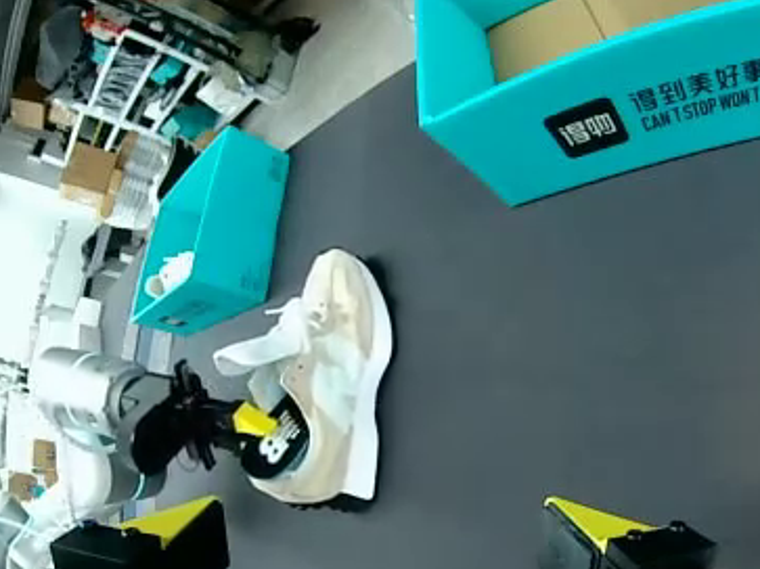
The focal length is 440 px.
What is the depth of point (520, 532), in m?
0.33
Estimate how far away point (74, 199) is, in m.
2.31
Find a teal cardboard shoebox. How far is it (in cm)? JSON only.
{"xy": [587, 34], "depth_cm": 35.8}
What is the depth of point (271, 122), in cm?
292.1
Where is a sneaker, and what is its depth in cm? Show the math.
Position in the image: (325, 354)
Endpoints: (291, 302), (350, 493)
Size in pixels = √((350 - 291)² + (493 - 302)²) = 200 px
Physical size ≈ 21.0 cm
Distance from the camera = focal length × physical size / size in pixels = 440 × 21.0 / 200 = 46.2 cm
